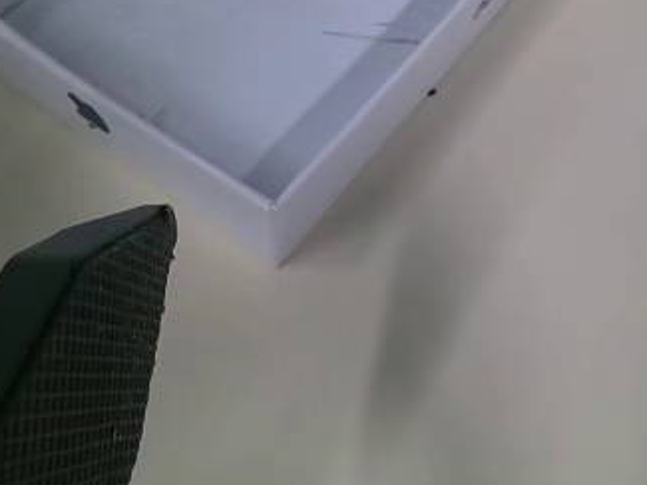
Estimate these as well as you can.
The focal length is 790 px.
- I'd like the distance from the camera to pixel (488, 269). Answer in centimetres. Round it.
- Maybe 18 centimetres.
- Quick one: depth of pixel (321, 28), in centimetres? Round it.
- It's 21 centimetres away.
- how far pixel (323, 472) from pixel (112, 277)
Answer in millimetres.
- ~88 millimetres
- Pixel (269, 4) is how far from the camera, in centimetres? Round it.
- Roughly 21 centimetres from the viewpoint.
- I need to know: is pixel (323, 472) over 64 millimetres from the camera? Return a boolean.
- true
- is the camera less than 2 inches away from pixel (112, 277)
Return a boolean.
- false
